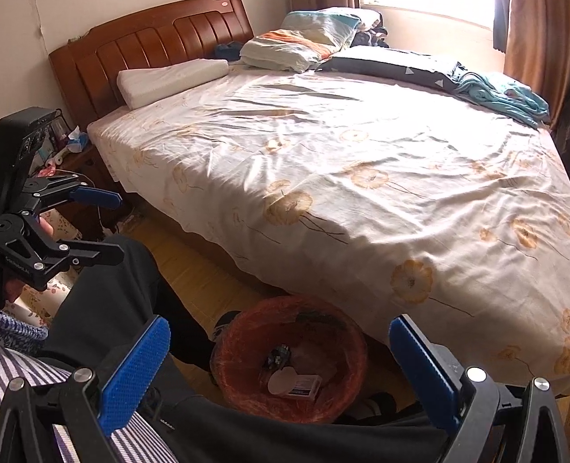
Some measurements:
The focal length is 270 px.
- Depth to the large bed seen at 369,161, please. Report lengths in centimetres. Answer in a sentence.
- The large bed seen at 369,161 sits about 53.9 cm away.
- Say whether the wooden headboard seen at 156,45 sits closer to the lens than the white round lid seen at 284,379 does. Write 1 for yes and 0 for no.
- 0
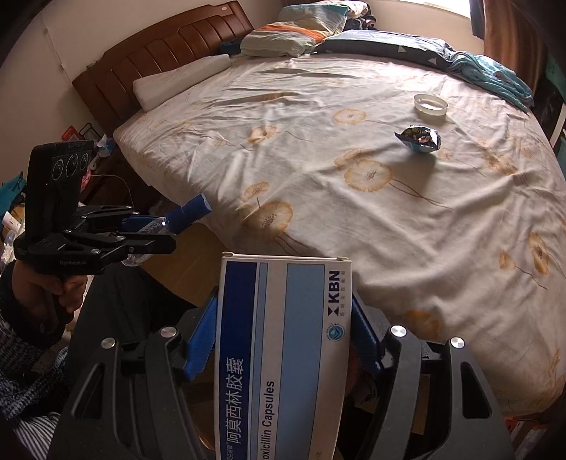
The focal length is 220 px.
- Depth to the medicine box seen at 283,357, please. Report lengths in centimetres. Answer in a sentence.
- The medicine box seen at 283,357 sits about 9.1 cm away.
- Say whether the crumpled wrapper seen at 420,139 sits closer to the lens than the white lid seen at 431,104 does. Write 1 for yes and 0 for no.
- 1
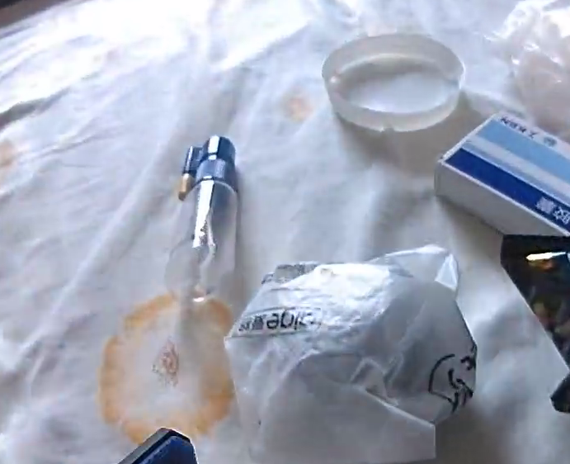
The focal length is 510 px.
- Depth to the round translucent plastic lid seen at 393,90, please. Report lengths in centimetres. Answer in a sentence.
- The round translucent plastic lid seen at 393,90 sits about 31.7 cm away.
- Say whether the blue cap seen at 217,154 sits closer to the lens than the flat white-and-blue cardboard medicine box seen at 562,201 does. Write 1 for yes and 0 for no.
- 0
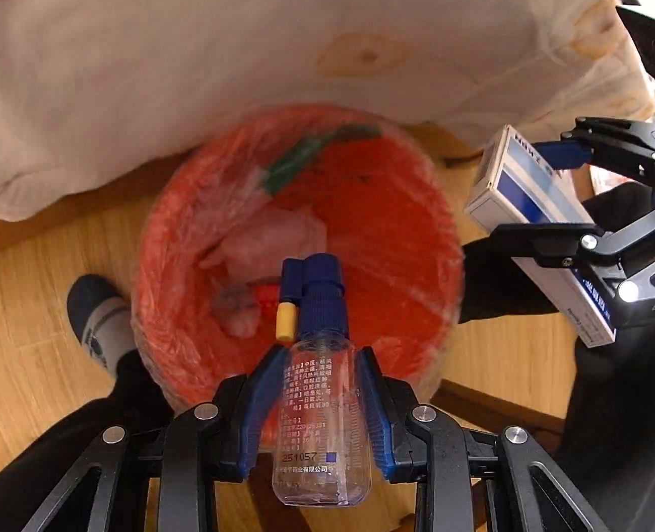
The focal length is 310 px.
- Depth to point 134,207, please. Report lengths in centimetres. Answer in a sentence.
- Point 134,207 sits about 44.3 cm away.
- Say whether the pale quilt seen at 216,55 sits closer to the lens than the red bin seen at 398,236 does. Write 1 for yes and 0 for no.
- 1
